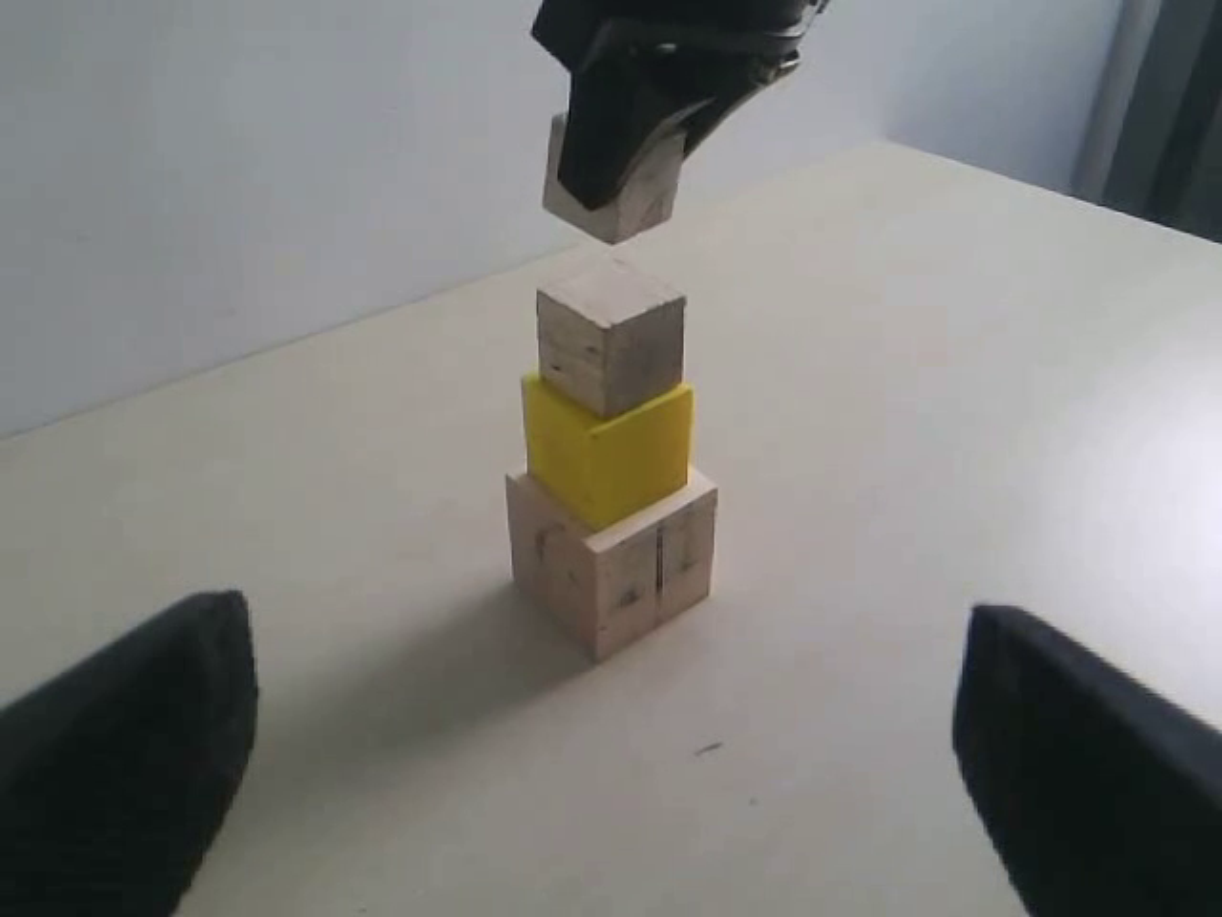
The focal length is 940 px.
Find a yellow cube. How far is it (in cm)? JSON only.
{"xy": [613, 467], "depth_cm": 43.6}
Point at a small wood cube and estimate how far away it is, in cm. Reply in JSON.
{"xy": [613, 583], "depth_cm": 46.0}
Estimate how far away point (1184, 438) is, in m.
0.64
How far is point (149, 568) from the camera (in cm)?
54.5
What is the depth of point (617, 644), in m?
0.49
